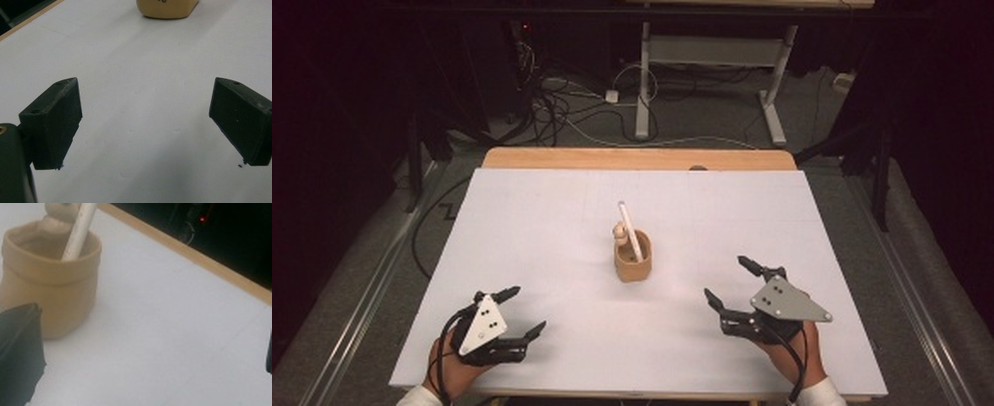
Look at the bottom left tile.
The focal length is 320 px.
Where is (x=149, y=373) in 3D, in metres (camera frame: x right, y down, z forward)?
(0.011, 0.057, 0.261)

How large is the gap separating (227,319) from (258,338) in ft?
0.129

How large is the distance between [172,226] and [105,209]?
1.338 m

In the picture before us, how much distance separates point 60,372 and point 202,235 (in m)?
1.927

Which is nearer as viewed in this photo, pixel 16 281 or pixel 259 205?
pixel 16 281

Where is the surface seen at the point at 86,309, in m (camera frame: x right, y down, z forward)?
(-0.043, 0.004, 0.272)

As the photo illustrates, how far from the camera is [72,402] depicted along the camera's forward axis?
0.217m

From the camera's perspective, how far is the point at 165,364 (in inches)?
10.87

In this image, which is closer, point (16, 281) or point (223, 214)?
point (16, 281)

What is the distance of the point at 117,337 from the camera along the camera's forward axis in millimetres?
289

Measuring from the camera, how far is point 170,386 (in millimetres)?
256

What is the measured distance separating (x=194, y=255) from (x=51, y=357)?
373mm

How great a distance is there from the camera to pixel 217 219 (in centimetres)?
192.5

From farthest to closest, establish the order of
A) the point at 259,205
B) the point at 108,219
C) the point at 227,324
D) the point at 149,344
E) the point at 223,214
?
the point at 223,214 > the point at 259,205 > the point at 108,219 > the point at 227,324 > the point at 149,344

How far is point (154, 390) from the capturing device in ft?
0.811

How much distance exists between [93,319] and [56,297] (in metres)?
0.073

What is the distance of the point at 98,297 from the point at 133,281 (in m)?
0.063

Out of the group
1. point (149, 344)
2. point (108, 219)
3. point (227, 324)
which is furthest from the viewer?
point (108, 219)

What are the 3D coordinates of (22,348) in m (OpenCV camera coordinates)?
(-0.029, 0.011, 0.081)

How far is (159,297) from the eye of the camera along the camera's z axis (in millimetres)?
367

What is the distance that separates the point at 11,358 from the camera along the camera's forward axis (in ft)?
0.241

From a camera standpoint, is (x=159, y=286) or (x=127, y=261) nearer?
(x=159, y=286)

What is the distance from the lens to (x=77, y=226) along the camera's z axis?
25.6 cm
